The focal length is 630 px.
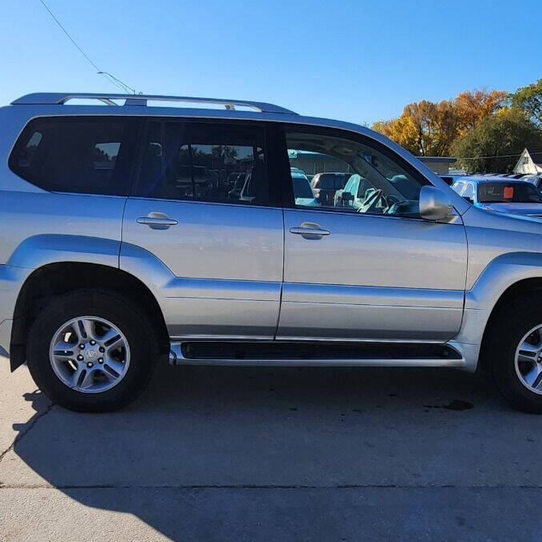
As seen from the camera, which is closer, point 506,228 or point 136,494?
point 136,494

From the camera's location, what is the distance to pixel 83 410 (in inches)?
172

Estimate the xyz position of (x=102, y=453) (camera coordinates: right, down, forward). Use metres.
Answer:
(-1.02, 1.11, 3.81)

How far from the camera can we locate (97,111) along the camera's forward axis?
4.45m

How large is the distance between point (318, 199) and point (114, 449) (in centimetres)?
214

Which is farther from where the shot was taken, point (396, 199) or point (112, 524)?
point (396, 199)

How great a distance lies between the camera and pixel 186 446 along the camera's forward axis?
3917 mm

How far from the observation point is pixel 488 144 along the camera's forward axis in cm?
7185

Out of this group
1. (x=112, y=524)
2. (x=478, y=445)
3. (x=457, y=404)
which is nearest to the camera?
(x=112, y=524)

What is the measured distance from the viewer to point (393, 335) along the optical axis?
439 centimetres

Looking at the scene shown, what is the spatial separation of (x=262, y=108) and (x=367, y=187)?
94 centimetres

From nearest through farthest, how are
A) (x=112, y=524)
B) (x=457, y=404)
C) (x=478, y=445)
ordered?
(x=112, y=524), (x=478, y=445), (x=457, y=404)

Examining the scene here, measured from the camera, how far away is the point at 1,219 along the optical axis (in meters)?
4.18

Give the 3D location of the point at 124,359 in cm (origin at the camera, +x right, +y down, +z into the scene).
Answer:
(-101, 62, 437)

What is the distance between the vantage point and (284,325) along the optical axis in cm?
434

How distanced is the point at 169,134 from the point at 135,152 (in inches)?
10.4

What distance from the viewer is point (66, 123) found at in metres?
4.41

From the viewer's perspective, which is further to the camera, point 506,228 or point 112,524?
point 506,228

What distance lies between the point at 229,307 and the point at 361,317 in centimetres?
91

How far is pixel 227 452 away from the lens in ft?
12.6

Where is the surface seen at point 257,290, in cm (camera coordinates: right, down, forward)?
(-9, 13, 426)

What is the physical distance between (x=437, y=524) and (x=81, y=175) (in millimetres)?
3118

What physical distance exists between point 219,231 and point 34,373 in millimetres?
1599
